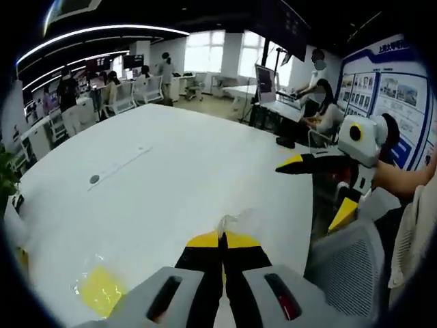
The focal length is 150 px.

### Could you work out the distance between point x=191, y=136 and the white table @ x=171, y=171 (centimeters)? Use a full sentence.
The distance of point x=191, y=136 from the white table @ x=171, y=171 is about 23.0 centimeters.

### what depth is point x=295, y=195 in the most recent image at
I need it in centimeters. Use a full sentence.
Point x=295, y=195 in the most recent image sits 37.8 centimeters from the camera.

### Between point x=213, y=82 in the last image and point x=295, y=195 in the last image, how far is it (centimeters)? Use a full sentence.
The 3D distance between point x=295, y=195 in the last image and point x=213, y=82 in the last image comes to 511.3 centimeters.

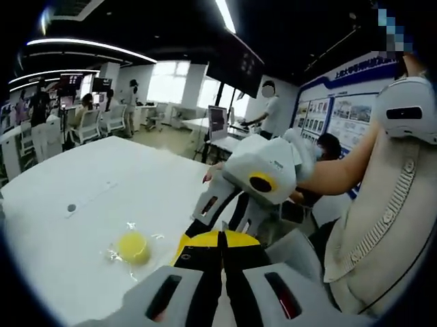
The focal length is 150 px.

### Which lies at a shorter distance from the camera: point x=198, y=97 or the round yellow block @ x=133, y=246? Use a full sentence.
From the camera's viewpoint, the closer of point x=198, y=97 and the round yellow block @ x=133, y=246 is the round yellow block @ x=133, y=246.

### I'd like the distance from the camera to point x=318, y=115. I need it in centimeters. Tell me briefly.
Looking through the camera, point x=318, y=115 is about 228.4 centimeters away.

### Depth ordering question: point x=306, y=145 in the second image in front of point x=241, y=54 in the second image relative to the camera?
yes

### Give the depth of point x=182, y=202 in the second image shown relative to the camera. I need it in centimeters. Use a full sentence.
Looking through the camera, point x=182, y=202 in the second image shown is about 51.8 centimeters away.

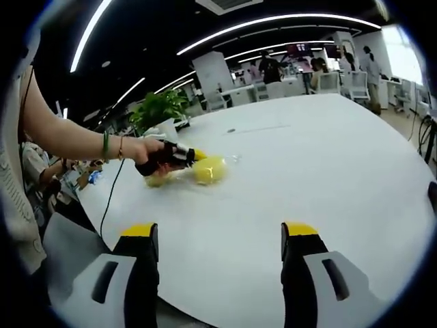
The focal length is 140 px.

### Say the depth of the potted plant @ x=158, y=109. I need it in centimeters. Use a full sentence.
From where the picture was taken, the potted plant @ x=158, y=109 is about 74.0 centimeters away.

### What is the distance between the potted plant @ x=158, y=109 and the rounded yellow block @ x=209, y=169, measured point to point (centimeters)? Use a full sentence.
Between the potted plant @ x=158, y=109 and the rounded yellow block @ x=209, y=169, the distance is 61.0 centimeters.

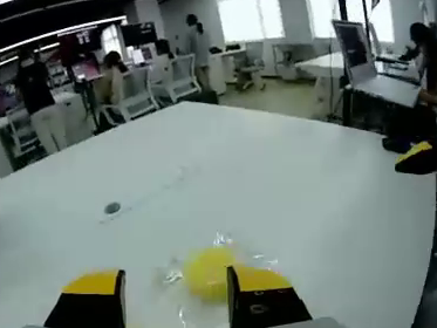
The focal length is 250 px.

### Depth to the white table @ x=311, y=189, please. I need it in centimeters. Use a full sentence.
The white table @ x=311, y=189 has a depth from the camera of 50.8 centimeters.

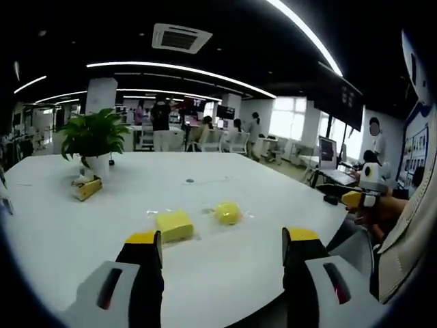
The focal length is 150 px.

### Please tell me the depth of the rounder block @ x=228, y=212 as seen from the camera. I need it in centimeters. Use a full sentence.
The camera is separated from the rounder block @ x=228, y=212 by 42.9 centimeters.

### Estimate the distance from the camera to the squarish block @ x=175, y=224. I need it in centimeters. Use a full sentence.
Measured from the camera, the squarish block @ x=175, y=224 is 32.9 centimeters away.

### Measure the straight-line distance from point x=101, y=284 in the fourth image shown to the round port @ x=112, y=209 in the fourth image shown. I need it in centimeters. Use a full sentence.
The distance separating point x=101, y=284 in the fourth image shown and the round port @ x=112, y=209 in the fourth image shown is roughly 47.6 centimeters.

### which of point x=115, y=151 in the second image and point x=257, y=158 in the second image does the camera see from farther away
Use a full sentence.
Looking at point x=115, y=151 in the second image and point x=257, y=158 in the second image, the one further back is point x=115, y=151 in the second image.

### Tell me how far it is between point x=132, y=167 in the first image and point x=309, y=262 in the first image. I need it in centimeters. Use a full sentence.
The straight-line distance between point x=132, y=167 in the first image and point x=309, y=262 in the first image is 55.2 centimeters.

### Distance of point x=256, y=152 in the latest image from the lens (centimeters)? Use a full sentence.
The distance from the camera to point x=256, y=152 in the latest image comes out to 457.3 centimeters.

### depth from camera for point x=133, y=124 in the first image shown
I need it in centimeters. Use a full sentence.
Measured from the camera, point x=133, y=124 in the first image shown is 66.1 centimeters away.

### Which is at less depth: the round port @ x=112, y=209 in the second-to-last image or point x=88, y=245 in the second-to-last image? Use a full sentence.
Looking at the round port @ x=112, y=209 in the second-to-last image and point x=88, y=245 in the second-to-last image, the camera sits closer to point x=88, y=245 in the second-to-last image.

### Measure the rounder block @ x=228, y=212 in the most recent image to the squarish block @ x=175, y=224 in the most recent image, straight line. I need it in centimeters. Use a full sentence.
From the rounder block @ x=228, y=212 in the most recent image to the squarish block @ x=175, y=224 in the most recent image it is 17.0 centimeters.

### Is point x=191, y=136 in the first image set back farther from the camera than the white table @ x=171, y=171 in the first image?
yes

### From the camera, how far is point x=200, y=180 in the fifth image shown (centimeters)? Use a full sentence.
The image puts point x=200, y=180 in the fifth image shown at a depth of 72.3 centimeters.

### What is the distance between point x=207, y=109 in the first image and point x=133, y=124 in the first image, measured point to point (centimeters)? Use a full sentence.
The real-world distance between point x=207, y=109 in the first image and point x=133, y=124 in the first image is approximately 311.9 centimeters.

